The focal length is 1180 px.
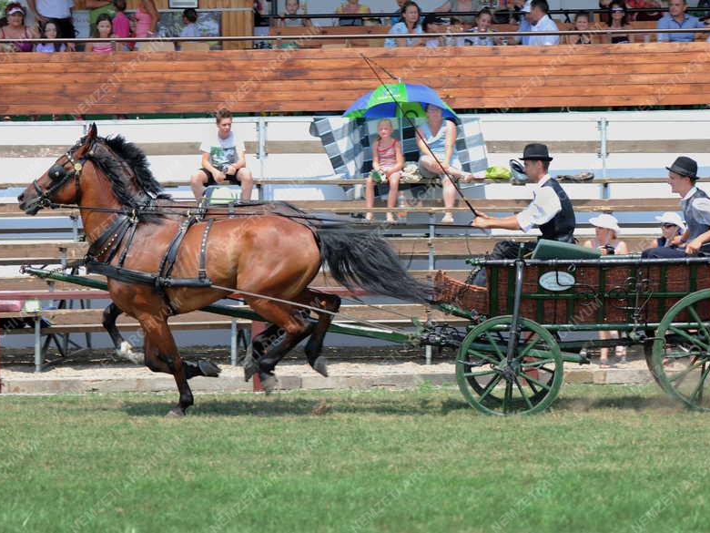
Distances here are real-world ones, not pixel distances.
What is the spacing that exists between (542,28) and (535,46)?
51 centimetres

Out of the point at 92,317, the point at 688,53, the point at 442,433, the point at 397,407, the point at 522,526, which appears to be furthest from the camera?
the point at 688,53

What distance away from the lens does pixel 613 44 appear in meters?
16.1

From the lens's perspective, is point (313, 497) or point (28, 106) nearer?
point (313, 497)

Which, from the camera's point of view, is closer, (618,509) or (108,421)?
(618,509)

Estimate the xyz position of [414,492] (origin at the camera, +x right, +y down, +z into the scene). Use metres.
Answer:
(0.30, 1.12, 5.84)

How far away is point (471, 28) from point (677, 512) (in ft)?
40.3

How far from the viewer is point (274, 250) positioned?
8.44 m

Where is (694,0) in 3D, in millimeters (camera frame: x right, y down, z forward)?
(5261, -4125, 18204)

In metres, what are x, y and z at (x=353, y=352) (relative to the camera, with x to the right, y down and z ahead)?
(-0.01, 0.95, 13.08)

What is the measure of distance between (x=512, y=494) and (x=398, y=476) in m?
0.70

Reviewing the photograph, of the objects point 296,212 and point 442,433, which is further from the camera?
point 296,212

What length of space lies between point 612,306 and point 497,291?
2.64 feet

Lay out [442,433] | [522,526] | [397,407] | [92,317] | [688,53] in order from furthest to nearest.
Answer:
1. [688,53]
2. [92,317]
3. [397,407]
4. [442,433]
5. [522,526]

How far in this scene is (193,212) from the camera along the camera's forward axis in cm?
866

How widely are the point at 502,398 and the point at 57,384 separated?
13.4 ft

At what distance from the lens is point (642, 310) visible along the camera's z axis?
813 cm

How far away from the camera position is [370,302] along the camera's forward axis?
40.3 ft

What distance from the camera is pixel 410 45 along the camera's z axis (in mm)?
16314

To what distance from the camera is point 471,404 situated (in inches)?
326

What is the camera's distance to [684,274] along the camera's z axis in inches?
317

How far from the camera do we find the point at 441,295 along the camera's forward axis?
835 centimetres

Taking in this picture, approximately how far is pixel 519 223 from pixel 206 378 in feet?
12.1
